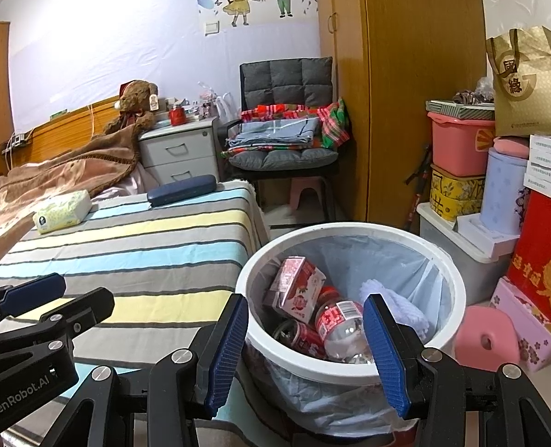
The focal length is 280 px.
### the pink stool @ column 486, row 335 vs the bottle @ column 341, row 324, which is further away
The pink stool.

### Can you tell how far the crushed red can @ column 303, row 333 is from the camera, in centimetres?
27.8 cm.

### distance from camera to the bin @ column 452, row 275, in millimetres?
246 mm.

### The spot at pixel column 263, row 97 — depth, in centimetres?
119.1 cm.

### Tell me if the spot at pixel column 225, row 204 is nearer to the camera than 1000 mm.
Yep.

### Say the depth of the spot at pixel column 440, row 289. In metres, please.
0.266 m.

